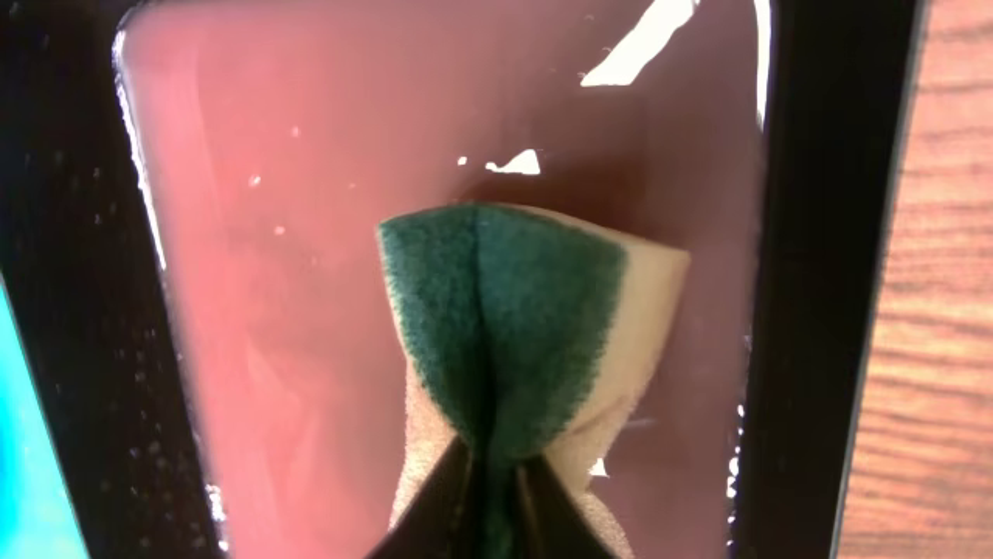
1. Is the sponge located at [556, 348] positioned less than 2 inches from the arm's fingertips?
yes
